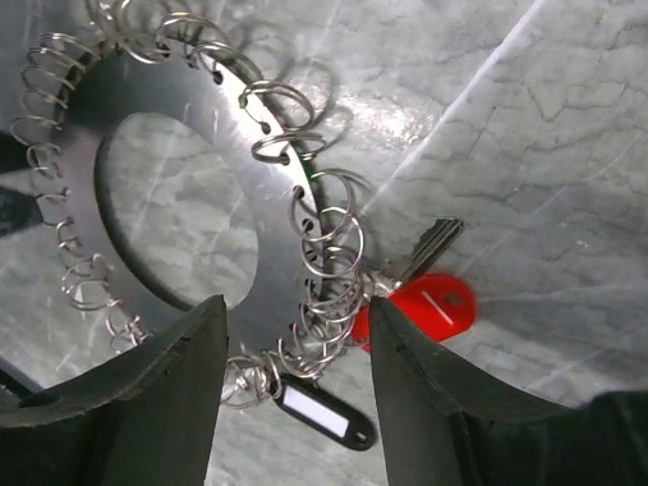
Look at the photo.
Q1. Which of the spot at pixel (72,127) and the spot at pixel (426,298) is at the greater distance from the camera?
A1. The spot at pixel (72,127).

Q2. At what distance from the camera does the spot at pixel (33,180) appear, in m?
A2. 0.249 m.

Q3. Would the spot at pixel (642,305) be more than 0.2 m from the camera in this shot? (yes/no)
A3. No.

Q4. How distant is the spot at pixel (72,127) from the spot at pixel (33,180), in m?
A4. 0.053 m.

